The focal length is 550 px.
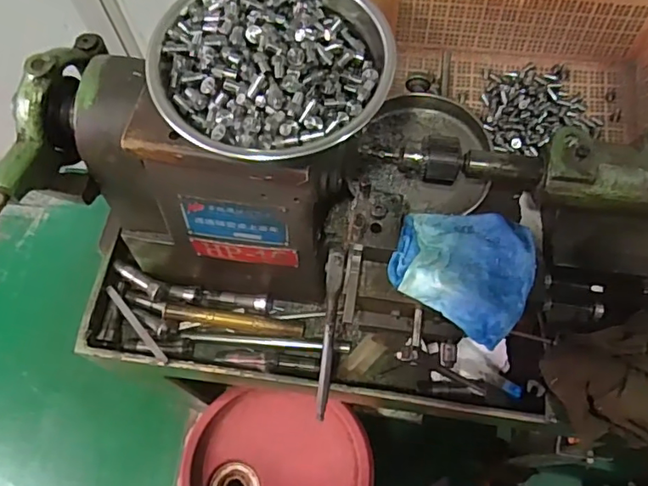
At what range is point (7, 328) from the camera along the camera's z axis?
135.7 centimetres

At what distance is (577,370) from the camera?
558mm

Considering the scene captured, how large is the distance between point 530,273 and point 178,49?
0.321 metres

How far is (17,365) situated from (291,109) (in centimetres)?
125.6

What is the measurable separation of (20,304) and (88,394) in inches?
11.77

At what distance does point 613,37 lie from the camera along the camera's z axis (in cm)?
72.1

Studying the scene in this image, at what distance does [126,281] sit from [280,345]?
20.8 centimetres

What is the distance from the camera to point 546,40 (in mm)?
738

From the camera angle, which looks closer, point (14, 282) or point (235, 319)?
point (235, 319)

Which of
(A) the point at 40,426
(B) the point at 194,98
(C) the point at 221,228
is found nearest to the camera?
(B) the point at 194,98

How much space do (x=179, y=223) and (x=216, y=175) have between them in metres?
0.104

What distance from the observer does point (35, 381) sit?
4.315 ft

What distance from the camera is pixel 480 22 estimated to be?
0.728 m

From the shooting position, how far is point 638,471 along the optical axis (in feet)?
3.853

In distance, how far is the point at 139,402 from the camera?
129.6 cm

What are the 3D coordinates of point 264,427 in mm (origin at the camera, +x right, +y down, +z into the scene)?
(-99, 307, 918)

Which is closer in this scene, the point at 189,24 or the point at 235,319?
the point at 189,24

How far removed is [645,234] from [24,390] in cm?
133.1

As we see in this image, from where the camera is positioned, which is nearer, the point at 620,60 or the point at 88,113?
the point at 88,113

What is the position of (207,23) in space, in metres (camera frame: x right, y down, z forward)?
(-0.084, -0.158, 0.399)

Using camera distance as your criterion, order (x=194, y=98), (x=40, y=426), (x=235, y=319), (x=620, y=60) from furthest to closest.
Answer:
(x=40, y=426)
(x=620, y=60)
(x=235, y=319)
(x=194, y=98)

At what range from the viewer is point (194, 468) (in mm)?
884

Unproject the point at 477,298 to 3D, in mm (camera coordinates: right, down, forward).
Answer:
(121, 44, 434)
